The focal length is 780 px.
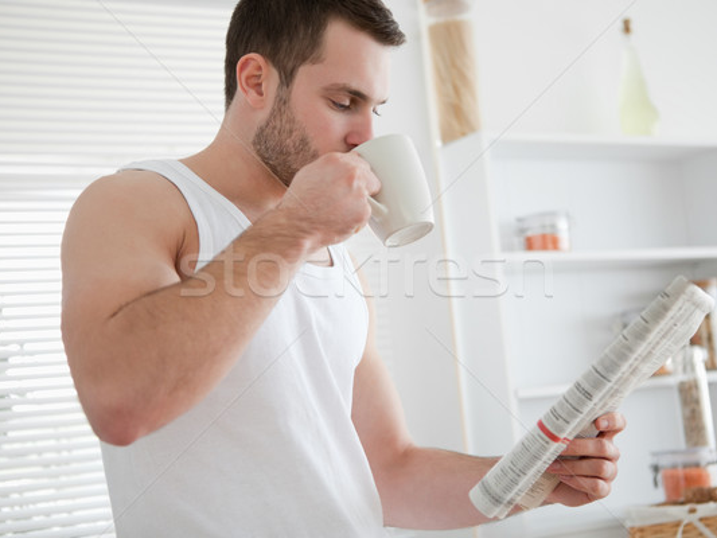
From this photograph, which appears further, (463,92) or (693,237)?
(693,237)

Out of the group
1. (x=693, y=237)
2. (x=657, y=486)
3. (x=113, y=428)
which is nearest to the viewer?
(x=113, y=428)

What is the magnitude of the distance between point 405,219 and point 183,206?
252 mm

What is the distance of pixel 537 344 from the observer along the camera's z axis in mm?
2220

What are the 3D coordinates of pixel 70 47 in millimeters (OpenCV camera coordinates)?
(-714, -549, 1931)

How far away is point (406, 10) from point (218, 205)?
1.45 metres

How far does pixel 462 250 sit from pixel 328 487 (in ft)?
4.16

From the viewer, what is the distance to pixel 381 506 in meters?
1.00

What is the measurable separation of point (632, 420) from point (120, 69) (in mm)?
1744

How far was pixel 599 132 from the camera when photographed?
2397mm

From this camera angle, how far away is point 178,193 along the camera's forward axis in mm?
853

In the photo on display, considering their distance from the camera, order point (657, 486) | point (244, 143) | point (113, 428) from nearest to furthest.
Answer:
point (113, 428) < point (244, 143) < point (657, 486)

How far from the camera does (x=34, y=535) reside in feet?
5.79

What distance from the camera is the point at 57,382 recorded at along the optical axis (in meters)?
1.83

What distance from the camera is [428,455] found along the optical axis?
1060 mm

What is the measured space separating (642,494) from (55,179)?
1.82 m

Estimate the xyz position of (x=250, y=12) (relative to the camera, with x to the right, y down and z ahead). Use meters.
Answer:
(-0.15, -0.36, 1.09)

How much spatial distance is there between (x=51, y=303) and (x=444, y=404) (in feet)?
3.33

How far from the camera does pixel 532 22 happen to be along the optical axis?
7.80 feet

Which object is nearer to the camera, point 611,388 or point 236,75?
point 611,388

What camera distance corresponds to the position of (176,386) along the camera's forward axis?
66 cm

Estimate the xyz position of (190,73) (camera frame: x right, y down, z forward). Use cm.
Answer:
(-44, -51, 203)

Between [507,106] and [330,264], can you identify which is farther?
[507,106]
